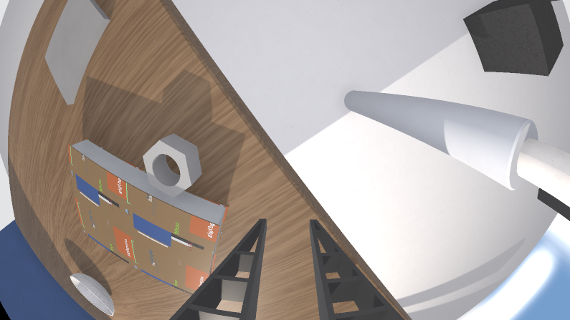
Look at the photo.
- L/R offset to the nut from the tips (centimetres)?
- 9.8 centimetres left
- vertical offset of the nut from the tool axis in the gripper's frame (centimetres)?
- 0.6 centimetres up
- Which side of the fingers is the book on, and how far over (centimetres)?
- 11.7 centimetres left
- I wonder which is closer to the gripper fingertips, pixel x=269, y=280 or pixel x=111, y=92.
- Pixel x=269, y=280
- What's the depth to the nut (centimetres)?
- 13.7 centimetres
